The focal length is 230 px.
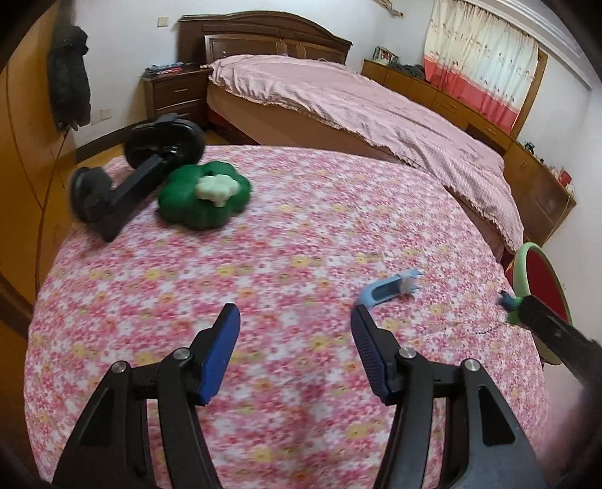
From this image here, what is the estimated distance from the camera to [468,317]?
18.3 centimetres

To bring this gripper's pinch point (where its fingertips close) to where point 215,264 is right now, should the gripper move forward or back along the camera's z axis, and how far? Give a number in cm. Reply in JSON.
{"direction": "forward", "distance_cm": 4.5}

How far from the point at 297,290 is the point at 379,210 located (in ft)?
0.498

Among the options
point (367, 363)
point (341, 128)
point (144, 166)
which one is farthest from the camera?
point (341, 128)

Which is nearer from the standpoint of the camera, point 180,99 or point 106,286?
point 106,286

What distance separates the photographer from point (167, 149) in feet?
0.659

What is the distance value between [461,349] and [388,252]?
12.4 centimetres

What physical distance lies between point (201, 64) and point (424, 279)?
1.914 metres

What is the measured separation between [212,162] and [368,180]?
209 mm

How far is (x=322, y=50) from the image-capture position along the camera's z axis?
1.812 m

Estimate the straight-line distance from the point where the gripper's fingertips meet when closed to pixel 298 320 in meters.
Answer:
0.032

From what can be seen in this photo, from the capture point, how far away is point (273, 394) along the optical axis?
12.2 cm

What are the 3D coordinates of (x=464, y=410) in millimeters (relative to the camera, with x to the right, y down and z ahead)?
(52, 50, 45)

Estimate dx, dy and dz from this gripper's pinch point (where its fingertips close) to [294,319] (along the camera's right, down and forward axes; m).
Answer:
(-0.002, 0.015, 0.028)

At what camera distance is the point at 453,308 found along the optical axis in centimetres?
18.8

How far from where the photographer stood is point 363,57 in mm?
2349

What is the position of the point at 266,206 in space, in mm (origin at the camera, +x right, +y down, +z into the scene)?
(-32, -43, 230)

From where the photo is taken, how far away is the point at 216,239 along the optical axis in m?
0.192

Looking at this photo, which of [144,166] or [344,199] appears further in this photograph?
[344,199]

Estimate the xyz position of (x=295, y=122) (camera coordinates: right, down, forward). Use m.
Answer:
(-0.012, -0.558, 0.914)

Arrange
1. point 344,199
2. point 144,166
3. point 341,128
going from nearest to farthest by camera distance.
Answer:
point 144,166, point 344,199, point 341,128

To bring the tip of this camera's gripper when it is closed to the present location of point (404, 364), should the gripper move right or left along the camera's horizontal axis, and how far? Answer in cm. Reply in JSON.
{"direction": "right", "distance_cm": 3.8}

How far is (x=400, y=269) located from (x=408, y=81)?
10.689 ft

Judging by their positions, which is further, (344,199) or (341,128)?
(341,128)

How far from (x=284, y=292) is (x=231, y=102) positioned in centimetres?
137.1

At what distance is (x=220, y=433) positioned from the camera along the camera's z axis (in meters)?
0.099

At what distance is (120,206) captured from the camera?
6.36 inches
